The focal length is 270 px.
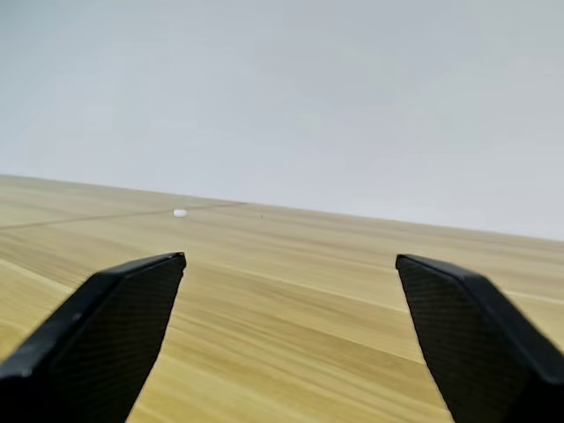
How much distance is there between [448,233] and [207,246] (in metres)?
0.439

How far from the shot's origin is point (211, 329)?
0.209m

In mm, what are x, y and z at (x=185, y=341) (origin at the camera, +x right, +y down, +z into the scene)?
(-73, 82, 194)

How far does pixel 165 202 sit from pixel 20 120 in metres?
0.645

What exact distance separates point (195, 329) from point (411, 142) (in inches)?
20.68

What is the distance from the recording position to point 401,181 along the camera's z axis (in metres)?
0.565

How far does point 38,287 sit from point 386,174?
578 mm

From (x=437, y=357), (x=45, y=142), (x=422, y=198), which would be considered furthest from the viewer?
(x=45, y=142)

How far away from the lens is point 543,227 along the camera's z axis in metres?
0.493

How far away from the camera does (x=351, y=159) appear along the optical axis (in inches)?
23.33

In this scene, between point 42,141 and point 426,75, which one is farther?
point 42,141

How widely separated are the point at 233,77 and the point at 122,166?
1.392 feet

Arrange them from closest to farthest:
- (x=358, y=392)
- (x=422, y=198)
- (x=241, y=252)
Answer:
(x=358, y=392) < (x=241, y=252) < (x=422, y=198)

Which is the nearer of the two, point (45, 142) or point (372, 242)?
point (372, 242)

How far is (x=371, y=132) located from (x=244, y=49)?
1.140ft

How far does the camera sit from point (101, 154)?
2.602 ft

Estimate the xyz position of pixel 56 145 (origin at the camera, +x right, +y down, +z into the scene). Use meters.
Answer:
(-0.715, -0.256, 0.829)

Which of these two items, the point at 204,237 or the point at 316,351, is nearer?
the point at 316,351

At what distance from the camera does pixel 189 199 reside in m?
0.716

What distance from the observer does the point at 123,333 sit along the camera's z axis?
64 mm

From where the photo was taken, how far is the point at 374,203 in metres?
0.598

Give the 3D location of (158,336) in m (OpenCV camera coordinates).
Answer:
(-0.039, 0.033, 0.082)

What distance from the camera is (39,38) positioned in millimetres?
762
